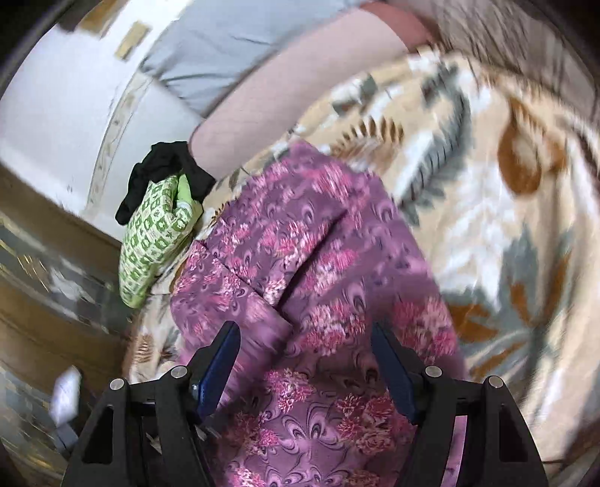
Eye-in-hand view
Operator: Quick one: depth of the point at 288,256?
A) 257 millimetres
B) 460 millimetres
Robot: A)
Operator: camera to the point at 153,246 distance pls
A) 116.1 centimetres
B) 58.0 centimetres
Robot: B)
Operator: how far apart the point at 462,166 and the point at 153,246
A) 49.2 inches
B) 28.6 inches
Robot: B)
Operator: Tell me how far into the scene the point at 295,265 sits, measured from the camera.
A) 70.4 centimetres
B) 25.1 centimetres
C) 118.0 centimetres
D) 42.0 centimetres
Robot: B)
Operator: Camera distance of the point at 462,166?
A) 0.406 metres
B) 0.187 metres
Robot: B)
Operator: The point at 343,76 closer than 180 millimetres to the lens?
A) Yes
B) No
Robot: B)
